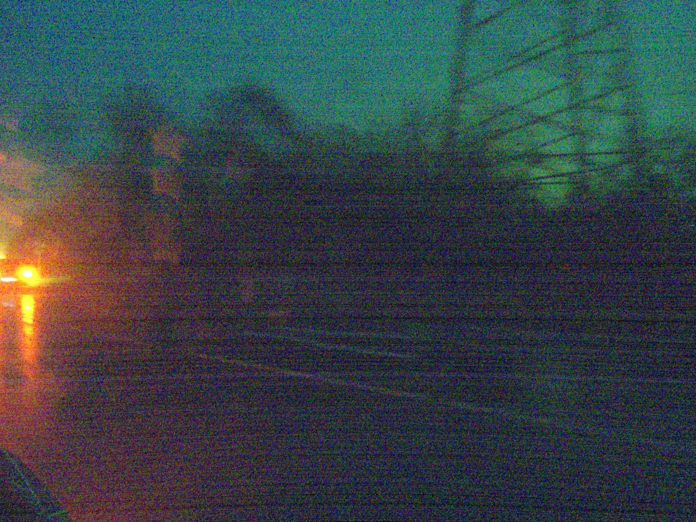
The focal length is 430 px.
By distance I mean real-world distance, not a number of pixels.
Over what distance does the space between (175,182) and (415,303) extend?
21520 mm

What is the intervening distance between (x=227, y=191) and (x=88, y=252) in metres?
19.0

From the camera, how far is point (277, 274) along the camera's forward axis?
62.9ft

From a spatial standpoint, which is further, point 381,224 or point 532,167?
point 381,224

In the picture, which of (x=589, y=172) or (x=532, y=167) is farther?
(x=589, y=172)

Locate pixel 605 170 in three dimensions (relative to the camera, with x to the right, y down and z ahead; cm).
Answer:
(1124, -384, 1845)

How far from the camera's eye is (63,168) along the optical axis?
173 feet

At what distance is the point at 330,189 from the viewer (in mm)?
19642

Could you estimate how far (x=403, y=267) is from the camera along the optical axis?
18519mm

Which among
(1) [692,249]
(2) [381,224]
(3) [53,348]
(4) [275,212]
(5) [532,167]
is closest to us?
(3) [53,348]

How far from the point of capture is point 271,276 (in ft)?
62.2

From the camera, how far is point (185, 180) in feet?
99.1

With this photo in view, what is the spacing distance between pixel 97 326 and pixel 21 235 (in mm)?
65866

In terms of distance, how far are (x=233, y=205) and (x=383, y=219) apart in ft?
27.0

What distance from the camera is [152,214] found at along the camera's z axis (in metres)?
26.7

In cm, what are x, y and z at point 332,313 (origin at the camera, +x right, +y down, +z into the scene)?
(-42, 145, 1247)

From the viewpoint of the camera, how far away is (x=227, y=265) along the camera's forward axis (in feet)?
75.5

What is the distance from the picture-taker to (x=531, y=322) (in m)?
9.64

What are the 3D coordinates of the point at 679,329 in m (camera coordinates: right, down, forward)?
(6.52, 1.30, 8.28)

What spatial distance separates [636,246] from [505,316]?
4357 mm

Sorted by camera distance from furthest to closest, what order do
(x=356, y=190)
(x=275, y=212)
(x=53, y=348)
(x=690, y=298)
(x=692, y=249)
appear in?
(x=275, y=212) > (x=356, y=190) > (x=692, y=249) > (x=690, y=298) > (x=53, y=348)

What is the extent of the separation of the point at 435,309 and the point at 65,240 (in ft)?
126

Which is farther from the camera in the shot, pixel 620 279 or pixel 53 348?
pixel 620 279
